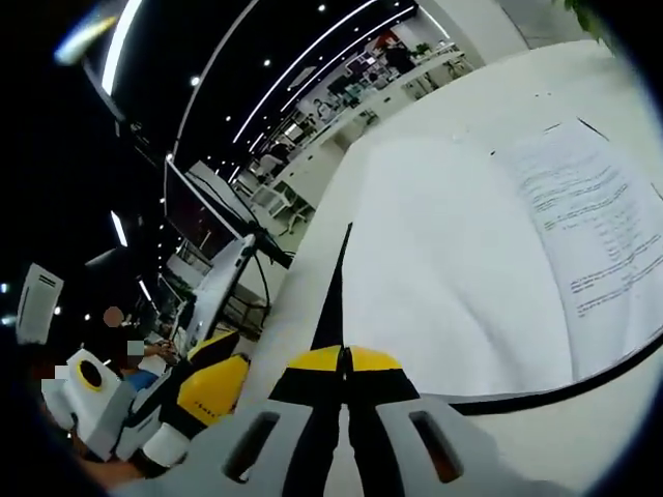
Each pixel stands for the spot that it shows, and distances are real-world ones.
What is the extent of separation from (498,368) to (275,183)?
3.334 meters

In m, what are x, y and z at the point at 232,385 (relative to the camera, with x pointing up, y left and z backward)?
(-0.073, 0.060, -0.095)

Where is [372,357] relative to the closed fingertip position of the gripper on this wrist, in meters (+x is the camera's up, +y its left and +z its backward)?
(0.016, -0.010, 0.036)

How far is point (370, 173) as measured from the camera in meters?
0.529

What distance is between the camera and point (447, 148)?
34.5 centimetres

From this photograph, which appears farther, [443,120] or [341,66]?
[341,66]

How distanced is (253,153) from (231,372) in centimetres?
607.4

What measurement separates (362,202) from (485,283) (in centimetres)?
33.7

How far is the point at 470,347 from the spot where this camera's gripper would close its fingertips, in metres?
0.099

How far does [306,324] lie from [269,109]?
242.30 inches

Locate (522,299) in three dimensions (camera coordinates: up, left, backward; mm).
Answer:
(-35, -140, -122)

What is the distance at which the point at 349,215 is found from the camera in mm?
463

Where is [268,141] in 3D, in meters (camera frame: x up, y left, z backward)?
(3.015, 1.901, -5.058)

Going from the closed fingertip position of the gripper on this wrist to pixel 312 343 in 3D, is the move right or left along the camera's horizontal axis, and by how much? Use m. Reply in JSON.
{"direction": "left", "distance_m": 0.043}

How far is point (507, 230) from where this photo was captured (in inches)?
6.50

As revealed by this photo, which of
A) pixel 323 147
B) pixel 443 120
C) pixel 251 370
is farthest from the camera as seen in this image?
pixel 323 147

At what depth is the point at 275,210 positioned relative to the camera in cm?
319.0

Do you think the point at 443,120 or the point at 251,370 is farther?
the point at 443,120

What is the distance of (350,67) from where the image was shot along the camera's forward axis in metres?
3.384

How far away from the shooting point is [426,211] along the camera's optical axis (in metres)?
0.282

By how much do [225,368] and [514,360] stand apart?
7.28 inches

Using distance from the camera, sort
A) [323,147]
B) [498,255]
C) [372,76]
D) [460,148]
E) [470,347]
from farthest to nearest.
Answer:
[372,76]
[323,147]
[460,148]
[498,255]
[470,347]

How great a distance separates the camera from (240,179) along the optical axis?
5061 millimetres

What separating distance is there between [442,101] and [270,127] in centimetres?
573.4

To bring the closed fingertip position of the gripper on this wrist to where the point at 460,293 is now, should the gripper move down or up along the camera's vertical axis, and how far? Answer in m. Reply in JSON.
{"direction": "up", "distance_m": 0.026}

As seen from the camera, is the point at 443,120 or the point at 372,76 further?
the point at 372,76

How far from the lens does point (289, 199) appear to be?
3034mm
